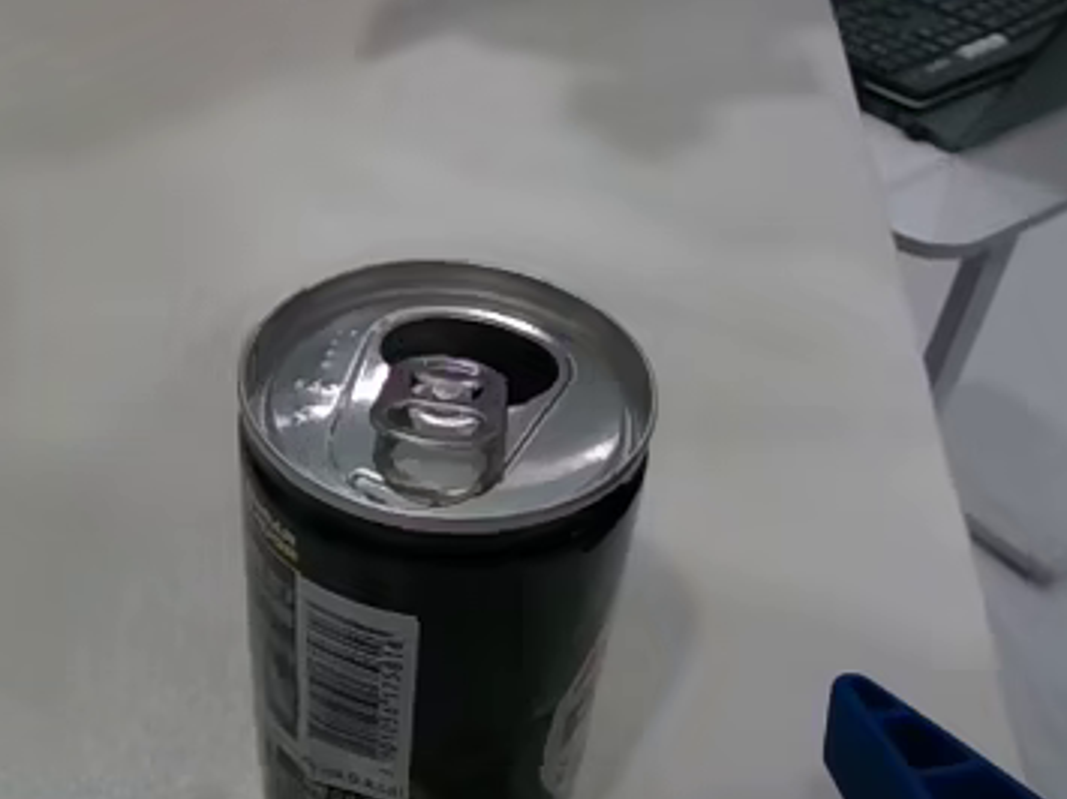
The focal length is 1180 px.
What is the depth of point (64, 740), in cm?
22.5
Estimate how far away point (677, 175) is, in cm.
41.5
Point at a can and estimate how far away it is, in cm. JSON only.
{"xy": [440, 518], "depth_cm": 13.2}
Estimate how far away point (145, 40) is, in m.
0.489
